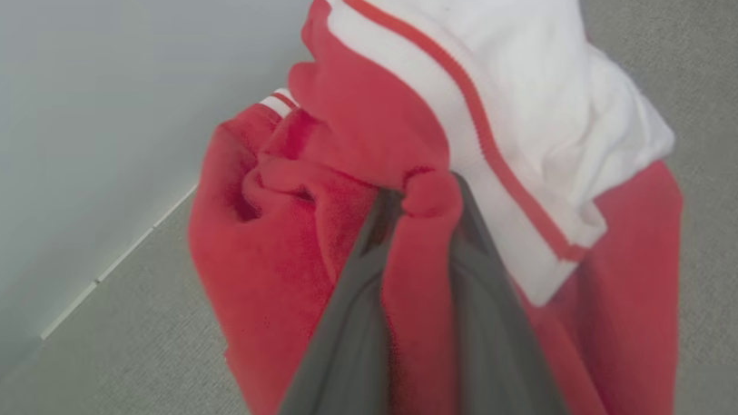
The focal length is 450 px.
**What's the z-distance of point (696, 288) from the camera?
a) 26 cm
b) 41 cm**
a) 26 cm

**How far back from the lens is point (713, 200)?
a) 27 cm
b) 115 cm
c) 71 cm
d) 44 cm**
a) 27 cm

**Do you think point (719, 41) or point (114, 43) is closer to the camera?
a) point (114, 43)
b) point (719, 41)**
b) point (719, 41)

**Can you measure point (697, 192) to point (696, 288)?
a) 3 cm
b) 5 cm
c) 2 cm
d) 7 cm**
d) 7 cm

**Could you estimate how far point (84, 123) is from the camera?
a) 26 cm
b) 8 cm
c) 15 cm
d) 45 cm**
d) 45 cm

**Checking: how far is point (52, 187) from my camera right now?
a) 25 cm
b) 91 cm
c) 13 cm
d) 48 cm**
d) 48 cm

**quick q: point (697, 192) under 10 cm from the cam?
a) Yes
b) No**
b) No

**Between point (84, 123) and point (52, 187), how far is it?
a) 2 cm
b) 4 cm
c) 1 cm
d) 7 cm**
d) 7 cm

